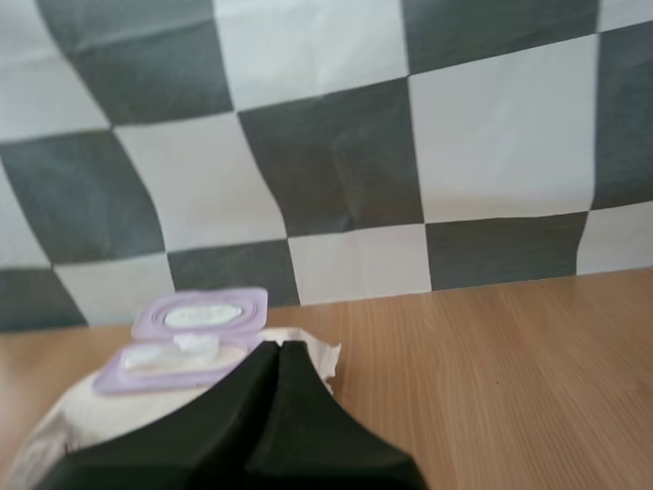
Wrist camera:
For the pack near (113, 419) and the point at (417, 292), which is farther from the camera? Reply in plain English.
Measured from the camera, the farther of the pack near (113, 419) and the point at (417, 292) is the point at (417, 292).

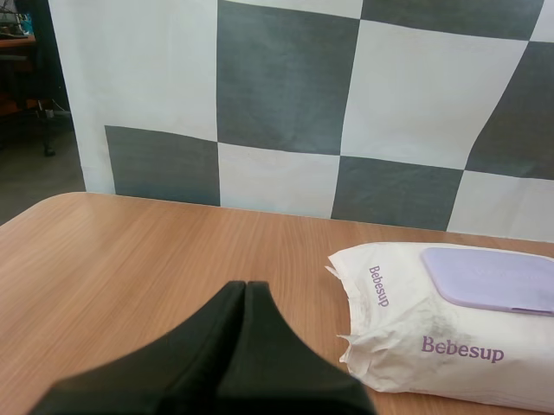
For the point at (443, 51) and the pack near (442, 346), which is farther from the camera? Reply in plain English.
Measured from the camera, the farther of the point at (443, 51) and the pack near (442, 346) is the point at (443, 51).

